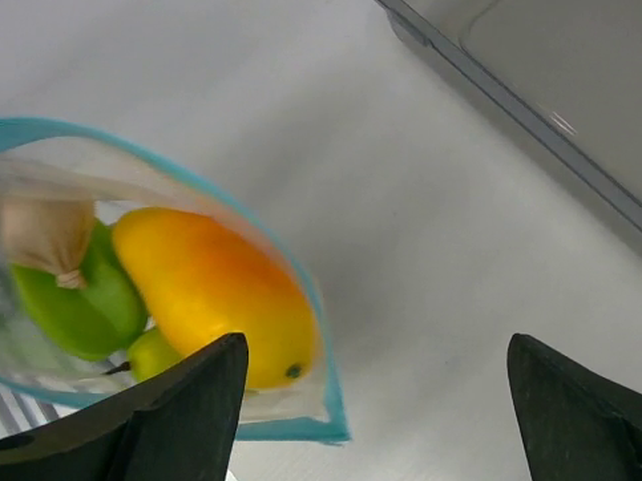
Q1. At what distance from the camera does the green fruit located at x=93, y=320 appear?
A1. 0.215 meters

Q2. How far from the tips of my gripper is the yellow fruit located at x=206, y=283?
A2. 0.089 meters

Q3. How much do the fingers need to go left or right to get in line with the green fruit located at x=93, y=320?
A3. Left 0.118 meters

